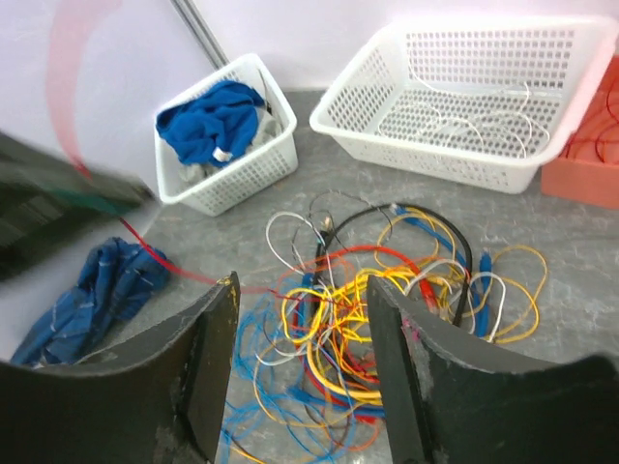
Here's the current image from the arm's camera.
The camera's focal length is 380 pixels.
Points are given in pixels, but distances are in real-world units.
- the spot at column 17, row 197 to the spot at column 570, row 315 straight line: 19 inches
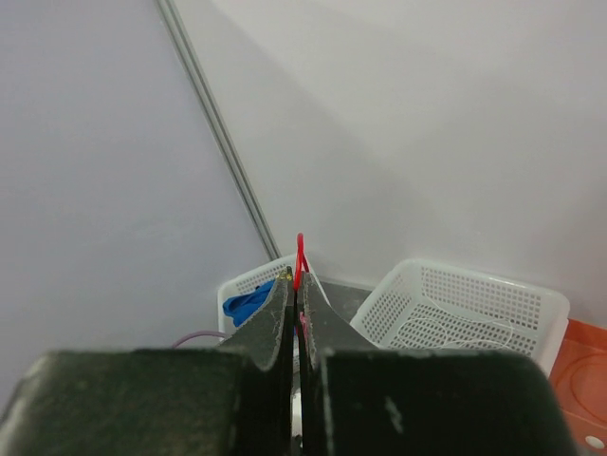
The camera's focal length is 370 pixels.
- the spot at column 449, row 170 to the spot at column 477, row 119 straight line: 4 inches
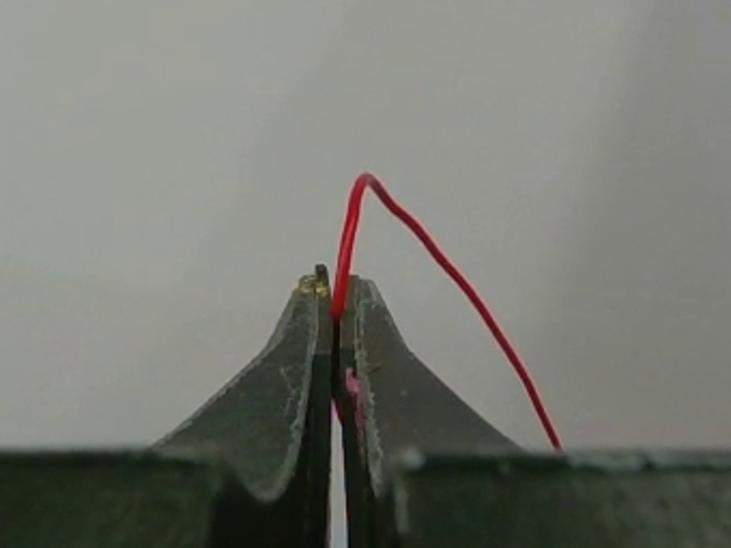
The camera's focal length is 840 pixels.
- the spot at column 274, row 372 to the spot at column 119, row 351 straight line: 18 inches
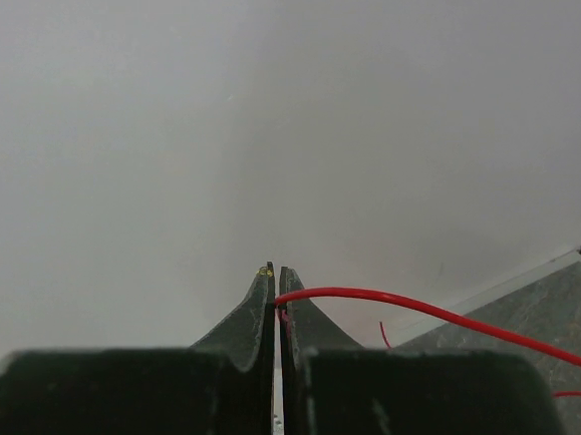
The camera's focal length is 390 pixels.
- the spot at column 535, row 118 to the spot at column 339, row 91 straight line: 8 inches
